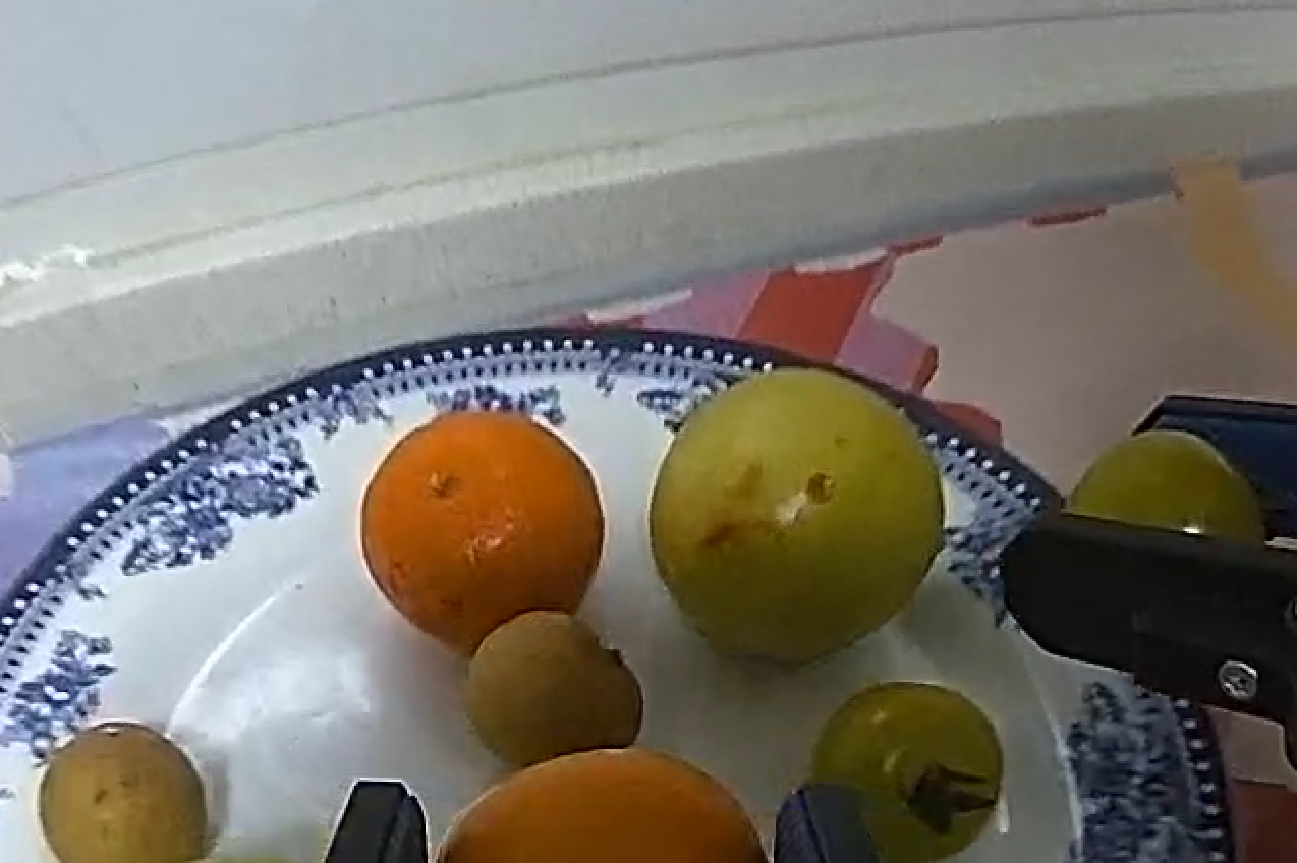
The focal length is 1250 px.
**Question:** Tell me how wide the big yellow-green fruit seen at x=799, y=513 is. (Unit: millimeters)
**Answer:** 49 millimeters

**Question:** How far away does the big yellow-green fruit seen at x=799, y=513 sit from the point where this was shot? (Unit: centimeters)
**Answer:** 19.1 centimeters

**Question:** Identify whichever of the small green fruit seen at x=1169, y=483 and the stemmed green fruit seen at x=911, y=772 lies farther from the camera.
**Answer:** the stemmed green fruit

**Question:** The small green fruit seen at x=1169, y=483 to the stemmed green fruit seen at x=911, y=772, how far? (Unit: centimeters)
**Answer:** 5.6 centimeters

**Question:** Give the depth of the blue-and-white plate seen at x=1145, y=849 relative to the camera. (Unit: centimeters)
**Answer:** 17.7 centimeters

